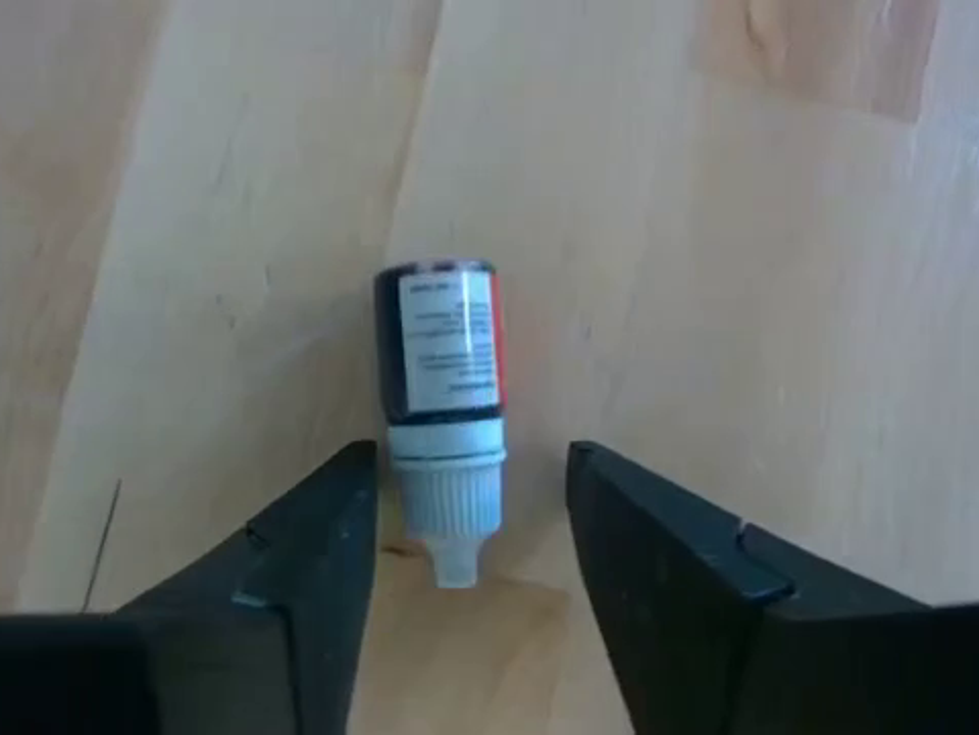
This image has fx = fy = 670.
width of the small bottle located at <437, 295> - 0.6 in
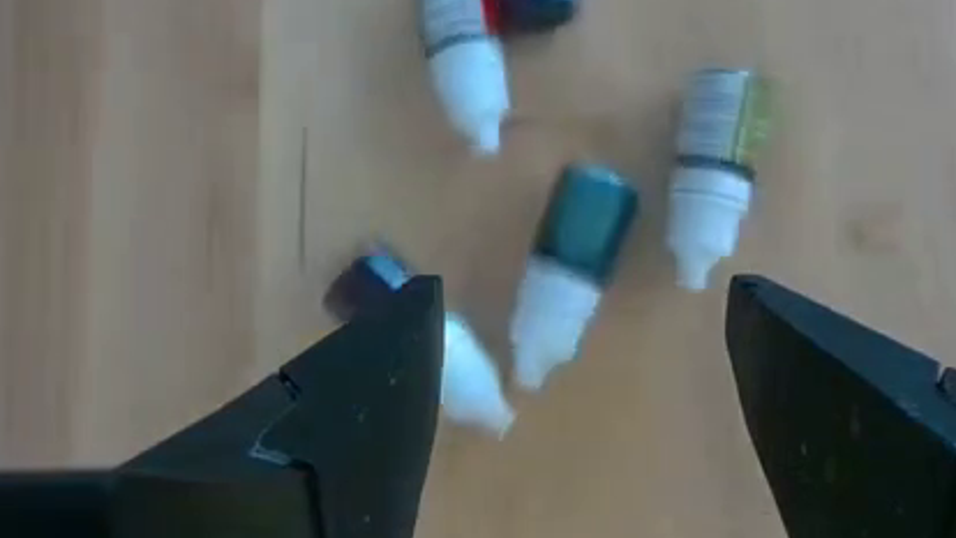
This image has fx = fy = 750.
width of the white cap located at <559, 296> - 0.6 in
